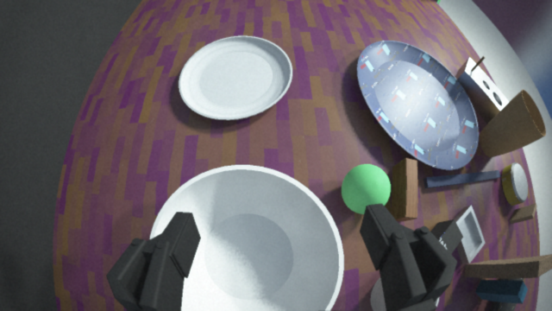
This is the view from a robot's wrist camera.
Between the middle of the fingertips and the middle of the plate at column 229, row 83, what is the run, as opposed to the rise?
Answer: 231 mm
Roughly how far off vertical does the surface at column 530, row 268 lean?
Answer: 0 deg
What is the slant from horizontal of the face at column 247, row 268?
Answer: 0 deg
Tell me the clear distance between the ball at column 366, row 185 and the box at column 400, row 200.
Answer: 23 mm
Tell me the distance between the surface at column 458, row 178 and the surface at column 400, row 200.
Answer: 142 mm
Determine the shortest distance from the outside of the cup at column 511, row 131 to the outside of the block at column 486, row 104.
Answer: 21 mm
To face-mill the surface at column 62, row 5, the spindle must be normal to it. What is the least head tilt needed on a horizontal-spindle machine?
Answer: 0 deg
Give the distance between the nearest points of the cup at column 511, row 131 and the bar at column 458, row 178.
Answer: 27 mm
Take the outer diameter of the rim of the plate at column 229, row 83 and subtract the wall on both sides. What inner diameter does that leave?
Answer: 169 mm
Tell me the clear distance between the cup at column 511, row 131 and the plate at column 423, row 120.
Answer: 24 mm
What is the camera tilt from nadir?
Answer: 21 deg
